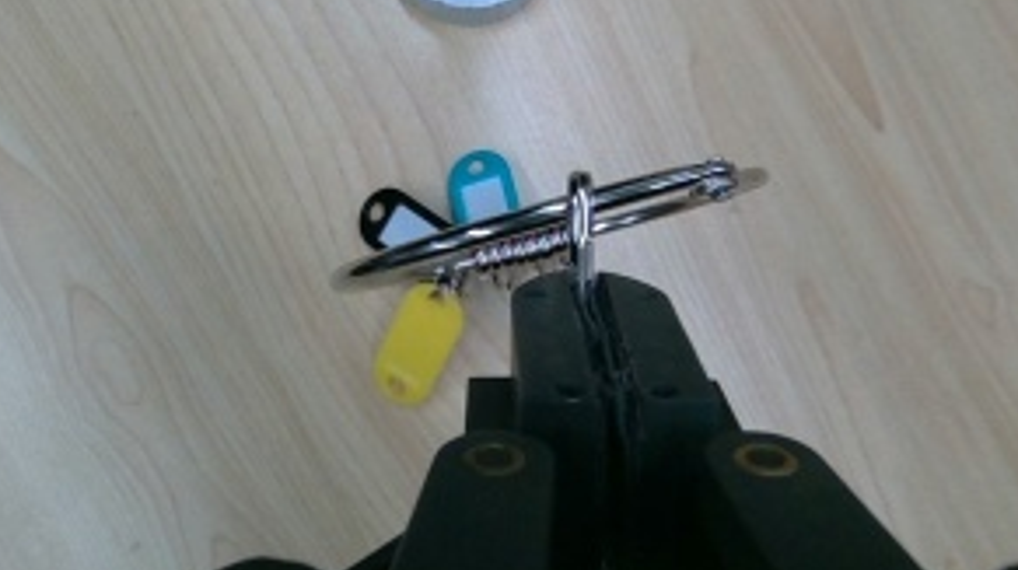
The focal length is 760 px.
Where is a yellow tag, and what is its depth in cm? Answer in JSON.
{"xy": [428, 326], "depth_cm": 25.2}
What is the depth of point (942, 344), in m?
0.277
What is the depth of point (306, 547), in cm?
25.7
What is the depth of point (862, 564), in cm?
5.8
